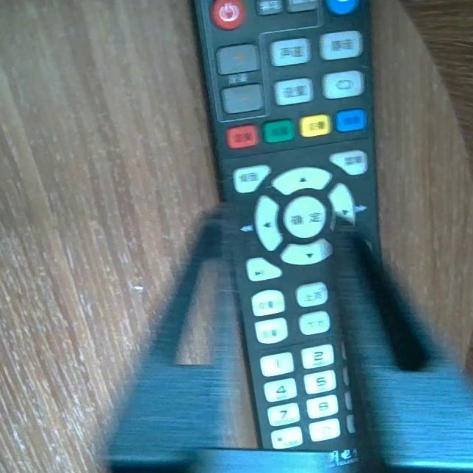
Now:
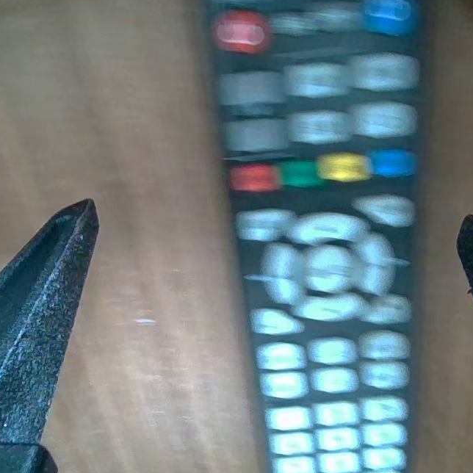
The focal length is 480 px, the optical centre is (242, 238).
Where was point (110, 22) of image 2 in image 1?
[108, 10]
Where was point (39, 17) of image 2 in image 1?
[45, 6]
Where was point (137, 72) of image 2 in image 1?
[132, 54]
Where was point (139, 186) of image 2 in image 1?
[132, 158]
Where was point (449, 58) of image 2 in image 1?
[388, 41]
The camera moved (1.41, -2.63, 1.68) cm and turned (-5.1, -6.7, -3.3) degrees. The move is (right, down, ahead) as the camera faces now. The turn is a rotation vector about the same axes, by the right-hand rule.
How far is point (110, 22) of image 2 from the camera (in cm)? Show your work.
In image 1: (108, 10)
Lens distortion: small
Without the rotation = (108, 10) rotated by (5.1, 6.7, 3.3) degrees = (177, -44)
Disparity in x = 177 - 110 = 67 px
Pixels from centre = 177 - 242 = -65 px
Depth = (focal length * move right - pixels from centre * move ahead) / disparity = (480 * 1.41 - (-65) * 1.68) / 67 = (676.8 - (-109.2)) / 67 = 786 / 67 = 11.7 cm
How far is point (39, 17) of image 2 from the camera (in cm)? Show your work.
In image 1: (45, 6)
Lens distortion: small
Without the rotation = (45, 6) rotated by (5.1, 6.7, 3.3) degrees = (115, -48)
Disparity in x = 115 - 39 = 76 px
Pixels from centre = 115 - 242 = -127 px
Depth = (focal length * move right - pixels from centre * move ahead) / disparity = (480 * 1.41 - (-127) * 1.68) / 76 = (676.8 - (-213.36)) / 76 = 890.16 / 76 = 11.7 cm
